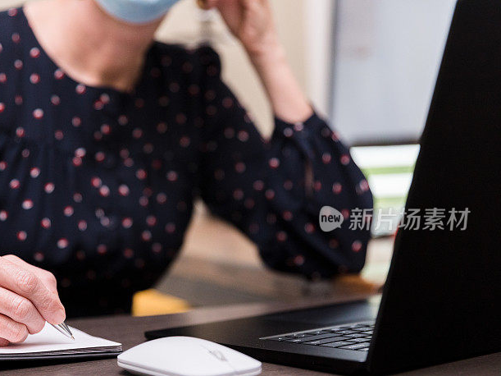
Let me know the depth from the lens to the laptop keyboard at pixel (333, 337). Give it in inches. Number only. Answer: 34.1
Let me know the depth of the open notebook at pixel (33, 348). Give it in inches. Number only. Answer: 32.9
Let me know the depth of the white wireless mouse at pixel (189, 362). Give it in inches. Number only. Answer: 29.7
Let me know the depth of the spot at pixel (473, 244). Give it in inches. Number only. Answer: 30.3
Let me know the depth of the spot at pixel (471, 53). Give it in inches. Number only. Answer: 28.4
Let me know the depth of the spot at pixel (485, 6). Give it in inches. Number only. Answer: 28.4
